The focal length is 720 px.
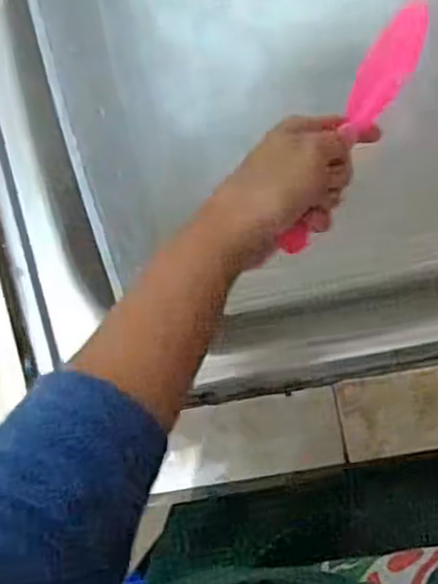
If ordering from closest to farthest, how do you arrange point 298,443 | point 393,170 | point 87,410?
point 87,410 → point 298,443 → point 393,170

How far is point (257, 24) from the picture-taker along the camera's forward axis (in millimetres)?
582

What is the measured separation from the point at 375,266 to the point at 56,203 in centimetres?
24.1

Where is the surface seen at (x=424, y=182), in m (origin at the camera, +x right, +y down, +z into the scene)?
(0.160, -0.085, 0.544)

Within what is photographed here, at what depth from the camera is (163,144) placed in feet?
1.971

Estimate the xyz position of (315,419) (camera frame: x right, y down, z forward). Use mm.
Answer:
(66, 86, 482)

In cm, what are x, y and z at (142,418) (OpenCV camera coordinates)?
(-3.5, 6.0, 35.1)

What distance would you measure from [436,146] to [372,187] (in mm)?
58

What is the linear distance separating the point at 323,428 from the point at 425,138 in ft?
0.774

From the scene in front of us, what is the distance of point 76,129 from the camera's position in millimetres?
507

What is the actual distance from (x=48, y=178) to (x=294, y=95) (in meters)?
0.217

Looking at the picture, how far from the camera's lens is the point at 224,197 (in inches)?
15.99

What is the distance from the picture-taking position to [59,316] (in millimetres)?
531

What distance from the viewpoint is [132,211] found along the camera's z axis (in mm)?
543

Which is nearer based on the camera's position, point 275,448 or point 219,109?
point 275,448

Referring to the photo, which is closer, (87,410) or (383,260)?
(87,410)

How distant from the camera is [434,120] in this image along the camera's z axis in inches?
21.12

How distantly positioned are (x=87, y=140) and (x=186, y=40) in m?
0.135

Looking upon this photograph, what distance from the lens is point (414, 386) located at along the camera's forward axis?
0.455 m

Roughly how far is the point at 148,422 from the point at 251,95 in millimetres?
344

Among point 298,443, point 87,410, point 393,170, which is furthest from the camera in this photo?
point 393,170

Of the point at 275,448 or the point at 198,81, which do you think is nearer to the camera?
the point at 275,448

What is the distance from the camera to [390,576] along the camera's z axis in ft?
1.165
